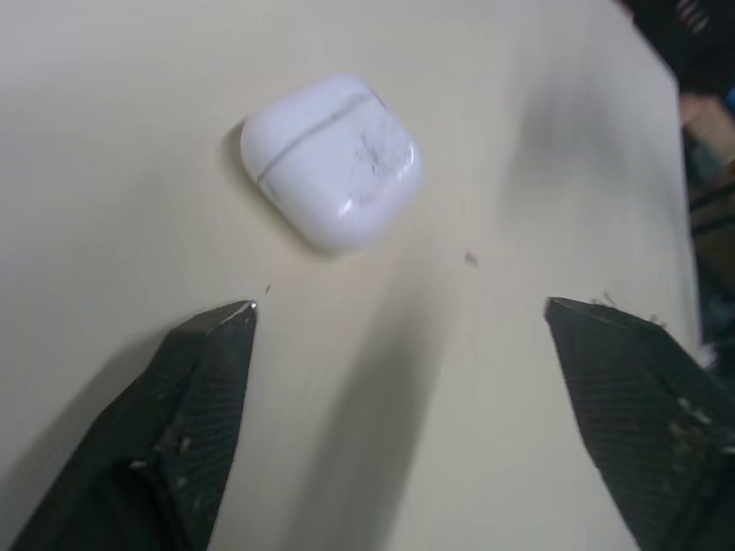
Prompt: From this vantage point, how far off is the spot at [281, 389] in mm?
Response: 101 mm

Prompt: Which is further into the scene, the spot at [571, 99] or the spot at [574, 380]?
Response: the spot at [571, 99]

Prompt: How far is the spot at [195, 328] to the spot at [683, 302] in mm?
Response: 303 mm

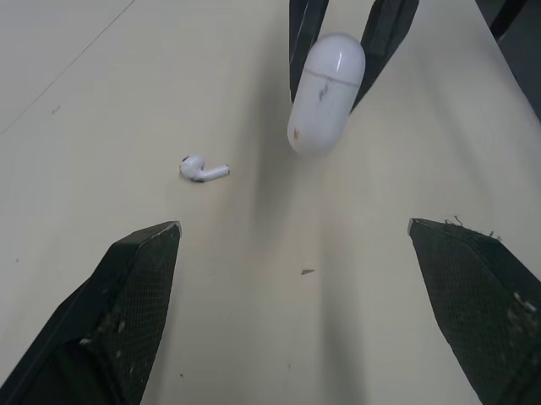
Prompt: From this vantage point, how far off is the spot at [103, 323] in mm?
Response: 57 mm

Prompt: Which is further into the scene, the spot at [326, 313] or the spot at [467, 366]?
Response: the spot at [326, 313]

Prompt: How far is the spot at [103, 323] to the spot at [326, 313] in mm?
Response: 113 mm

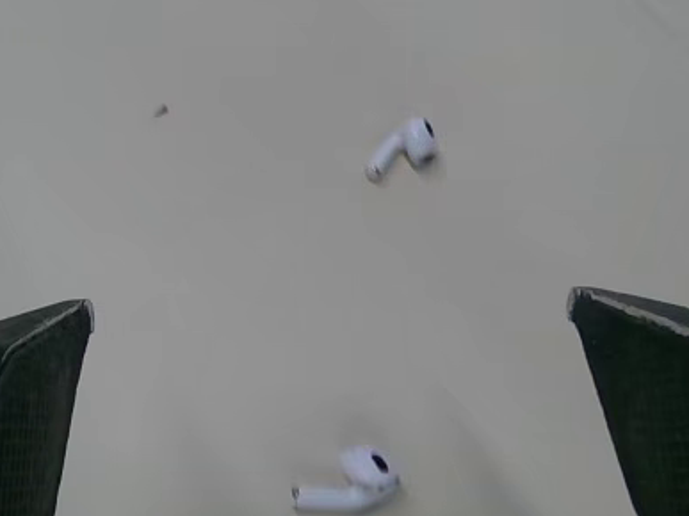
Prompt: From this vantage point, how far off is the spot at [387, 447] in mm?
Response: 210 mm

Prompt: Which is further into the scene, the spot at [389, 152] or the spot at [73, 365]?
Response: the spot at [389, 152]

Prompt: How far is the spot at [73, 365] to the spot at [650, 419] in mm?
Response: 75 mm

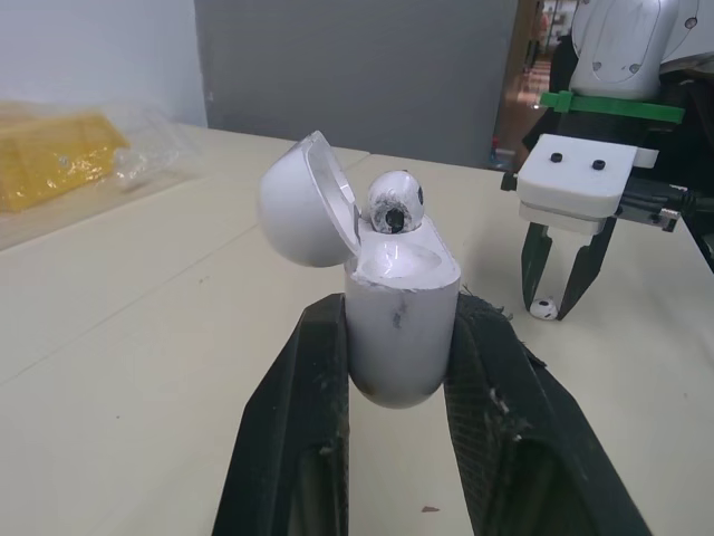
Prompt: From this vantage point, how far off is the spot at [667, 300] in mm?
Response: 333 mm

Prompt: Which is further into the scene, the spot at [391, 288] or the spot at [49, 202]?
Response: the spot at [49, 202]

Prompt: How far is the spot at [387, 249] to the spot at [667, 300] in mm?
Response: 344 mm

